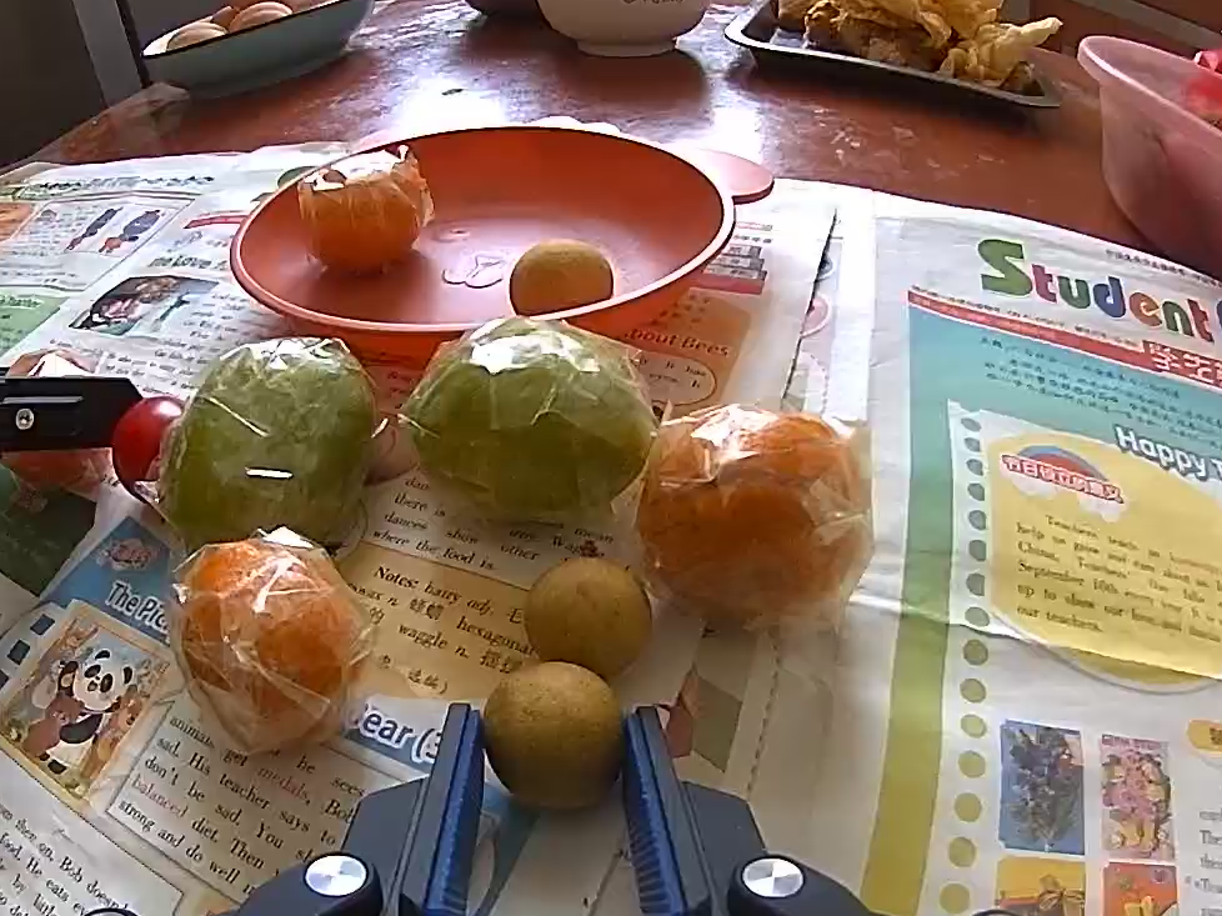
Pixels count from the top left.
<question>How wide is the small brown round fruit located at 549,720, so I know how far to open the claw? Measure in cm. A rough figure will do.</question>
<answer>2 centimetres</answer>
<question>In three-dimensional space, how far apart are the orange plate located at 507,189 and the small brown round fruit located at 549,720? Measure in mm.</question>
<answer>212 millimetres</answer>
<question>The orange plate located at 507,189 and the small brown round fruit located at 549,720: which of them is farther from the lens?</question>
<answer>the orange plate</answer>
